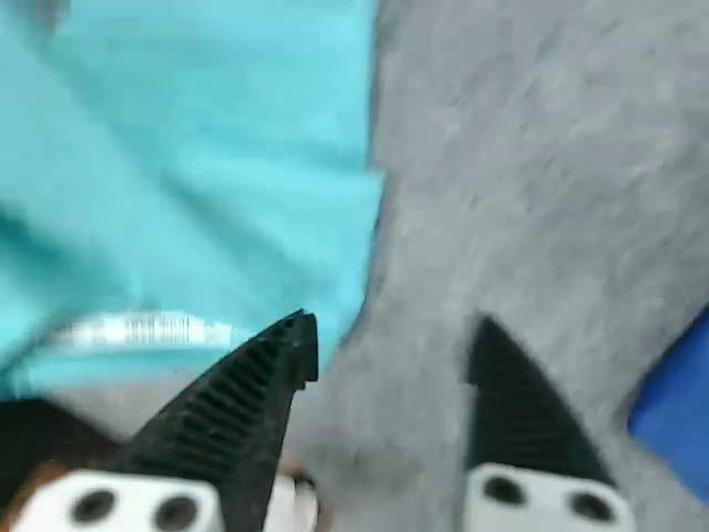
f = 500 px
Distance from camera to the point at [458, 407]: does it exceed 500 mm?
Nope
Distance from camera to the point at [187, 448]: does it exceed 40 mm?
Yep
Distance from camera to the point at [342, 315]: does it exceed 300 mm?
Nope
